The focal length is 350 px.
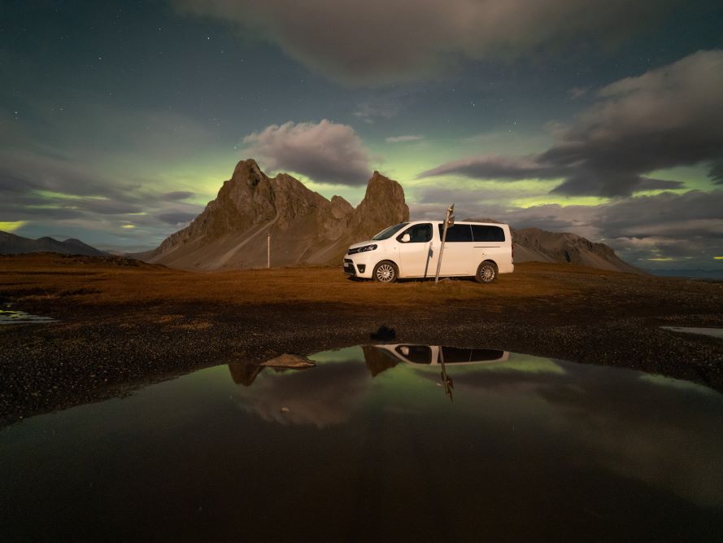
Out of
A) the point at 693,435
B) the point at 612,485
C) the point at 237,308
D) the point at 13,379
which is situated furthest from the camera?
the point at 237,308

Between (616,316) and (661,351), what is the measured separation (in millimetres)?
3070

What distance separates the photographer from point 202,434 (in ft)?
8.95

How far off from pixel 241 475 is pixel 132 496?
0.61m

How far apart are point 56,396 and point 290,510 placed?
9.90ft

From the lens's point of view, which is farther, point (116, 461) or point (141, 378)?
point (141, 378)

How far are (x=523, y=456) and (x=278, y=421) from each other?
192 cm

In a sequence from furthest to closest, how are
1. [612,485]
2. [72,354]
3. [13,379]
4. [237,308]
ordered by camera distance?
[237,308]
[72,354]
[13,379]
[612,485]

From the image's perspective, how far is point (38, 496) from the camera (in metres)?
2.00

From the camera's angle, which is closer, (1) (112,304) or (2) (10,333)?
(2) (10,333)

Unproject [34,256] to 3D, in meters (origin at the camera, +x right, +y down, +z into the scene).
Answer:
(-34.06, -1.55, 35.73)

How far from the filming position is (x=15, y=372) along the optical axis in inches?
154

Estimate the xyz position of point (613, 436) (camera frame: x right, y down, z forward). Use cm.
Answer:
(201, 133, 285)

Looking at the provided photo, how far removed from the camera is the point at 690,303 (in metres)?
10.1

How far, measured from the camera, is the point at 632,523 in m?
1.90

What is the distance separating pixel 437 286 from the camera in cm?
1173

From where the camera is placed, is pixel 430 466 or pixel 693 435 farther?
pixel 693 435

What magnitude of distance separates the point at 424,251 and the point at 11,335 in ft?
35.2

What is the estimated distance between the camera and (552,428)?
2930 millimetres

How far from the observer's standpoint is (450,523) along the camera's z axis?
1.86 meters

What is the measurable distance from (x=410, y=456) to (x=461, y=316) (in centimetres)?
562

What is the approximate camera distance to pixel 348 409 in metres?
3.21

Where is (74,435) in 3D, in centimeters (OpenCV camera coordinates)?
(-224, 128, 268)
